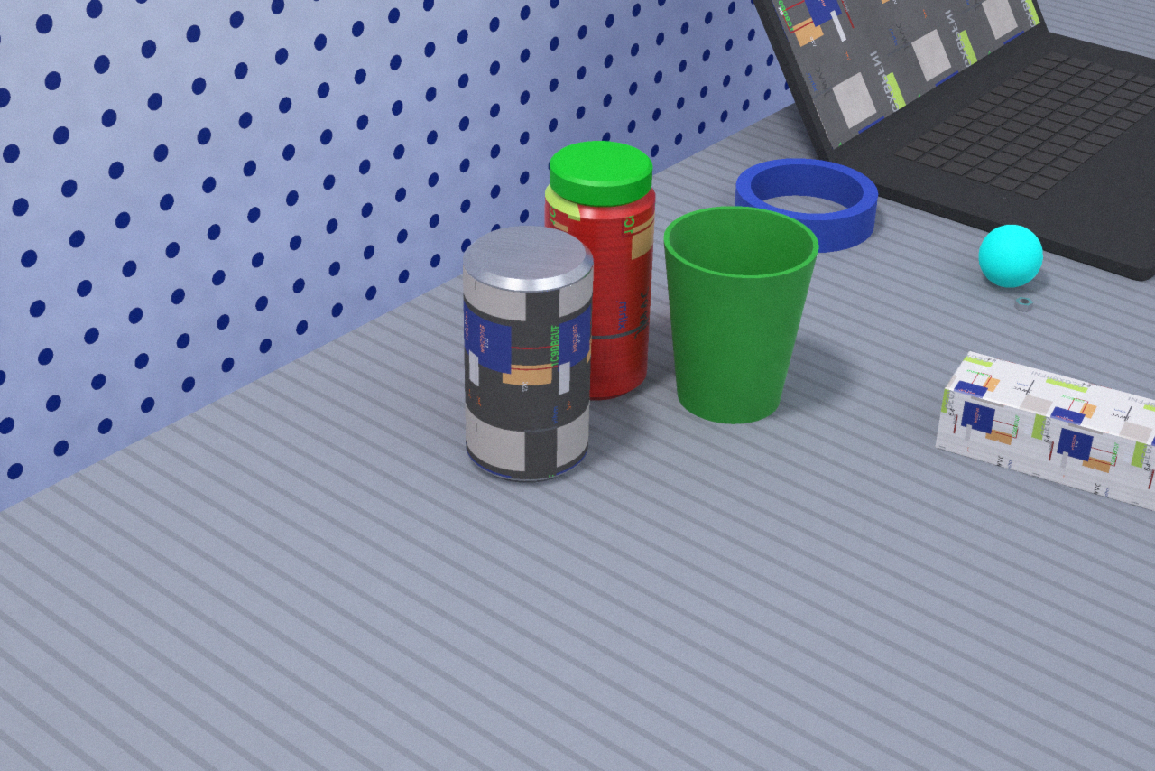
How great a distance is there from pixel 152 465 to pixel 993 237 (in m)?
0.53

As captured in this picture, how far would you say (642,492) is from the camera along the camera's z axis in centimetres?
90.3

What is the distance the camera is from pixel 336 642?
2.617 ft

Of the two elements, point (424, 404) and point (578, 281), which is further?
point (424, 404)

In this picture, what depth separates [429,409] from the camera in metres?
0.97

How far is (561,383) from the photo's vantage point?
0.88 meters

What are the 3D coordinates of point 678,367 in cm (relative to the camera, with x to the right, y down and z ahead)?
(5.6, -1.0, 96.2)

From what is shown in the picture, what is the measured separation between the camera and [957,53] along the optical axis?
1.35 meters

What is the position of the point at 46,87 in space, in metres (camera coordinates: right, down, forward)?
(-0.321, -0.180, 1.041)

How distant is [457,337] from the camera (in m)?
1.03

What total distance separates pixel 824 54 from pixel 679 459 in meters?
0.43

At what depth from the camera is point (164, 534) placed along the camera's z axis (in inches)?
34.03

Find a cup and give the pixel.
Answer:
[735, 311]

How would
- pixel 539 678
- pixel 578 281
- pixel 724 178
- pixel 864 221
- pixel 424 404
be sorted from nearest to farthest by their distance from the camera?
1. pixel 539 678
2. pixel 578 281
3. pixel 424 404
4. pixel 864 221
5. pixel 724 178

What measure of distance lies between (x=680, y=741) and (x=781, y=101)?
3.540ft

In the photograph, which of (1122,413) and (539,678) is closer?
(539,678)

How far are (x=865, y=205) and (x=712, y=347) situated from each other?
0.861 feet

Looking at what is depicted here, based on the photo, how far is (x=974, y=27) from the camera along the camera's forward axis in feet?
4.52
